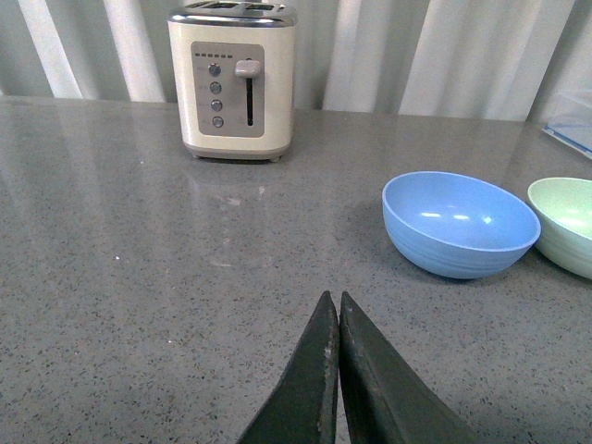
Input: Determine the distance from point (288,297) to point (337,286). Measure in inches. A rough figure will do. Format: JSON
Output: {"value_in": 2}
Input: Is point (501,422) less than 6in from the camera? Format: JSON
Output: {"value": false}
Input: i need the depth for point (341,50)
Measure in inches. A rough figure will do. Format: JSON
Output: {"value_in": 27}
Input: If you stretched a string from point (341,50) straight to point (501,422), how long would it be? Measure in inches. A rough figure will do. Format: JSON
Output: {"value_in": 25}
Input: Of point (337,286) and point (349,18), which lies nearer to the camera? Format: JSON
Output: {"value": "point (337,286)"}
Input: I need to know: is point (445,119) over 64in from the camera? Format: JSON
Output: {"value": false}
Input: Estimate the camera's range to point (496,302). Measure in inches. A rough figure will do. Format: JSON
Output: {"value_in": 12}
